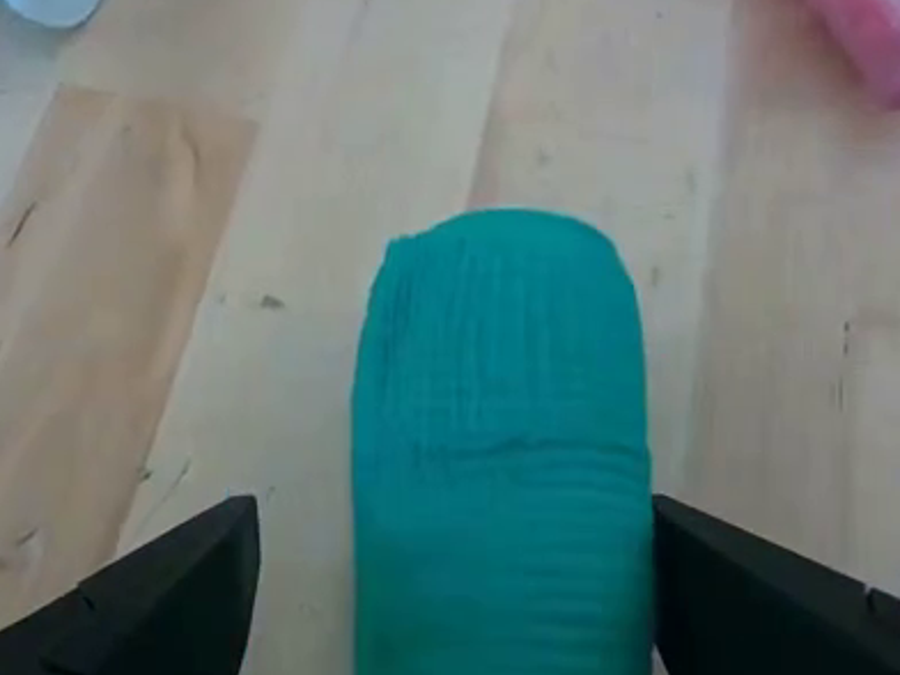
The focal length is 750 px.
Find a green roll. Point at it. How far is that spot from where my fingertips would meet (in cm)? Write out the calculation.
Where the fingertips would meet: pixel (452, 522), depth ≈ 11.0 cm
Green roll: pixel (503, 478), depth ≈ 9.4 cm
Forward = object depth − fingertip depth = 9.4 − 11.0 = -1.6 cm
Right of the fingertips ≈ 0.5 cm
Down from the fingertips ≈ -0.8 cm
Distance = √(forward² + right² + down²) = √((-1.6)² + 0.5² + (-0.8)²) = 1.9 cm
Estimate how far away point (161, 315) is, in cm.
13.4
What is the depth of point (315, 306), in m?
0.14
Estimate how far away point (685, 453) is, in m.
0.13
